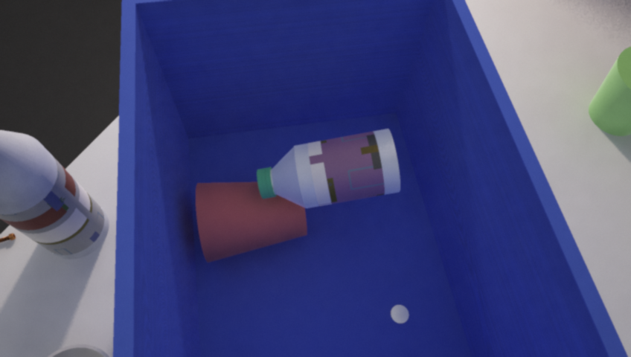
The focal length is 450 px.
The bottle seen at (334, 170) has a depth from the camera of 41.5 cm.
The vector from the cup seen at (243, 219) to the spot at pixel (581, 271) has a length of 29.2 cm.
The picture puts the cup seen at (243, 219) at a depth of 45.3 cm.
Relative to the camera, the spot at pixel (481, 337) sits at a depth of 44.3 cm.
